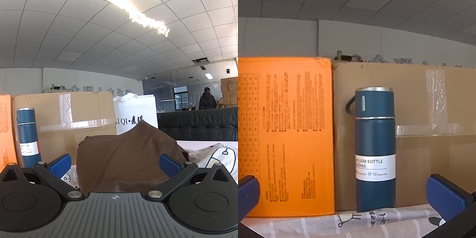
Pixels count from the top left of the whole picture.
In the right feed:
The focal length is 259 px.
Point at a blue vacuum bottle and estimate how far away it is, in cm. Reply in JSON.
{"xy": [374, 150], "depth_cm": 37.7}
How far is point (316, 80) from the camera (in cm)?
43.9
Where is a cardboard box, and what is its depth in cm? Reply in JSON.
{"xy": [446, 133], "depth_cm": 48.1}
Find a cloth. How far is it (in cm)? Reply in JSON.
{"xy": [329, 229], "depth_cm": 29.3}
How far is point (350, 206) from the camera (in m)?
0.422
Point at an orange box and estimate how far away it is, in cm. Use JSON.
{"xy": [277, 136], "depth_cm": 41.9}
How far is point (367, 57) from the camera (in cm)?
408.6
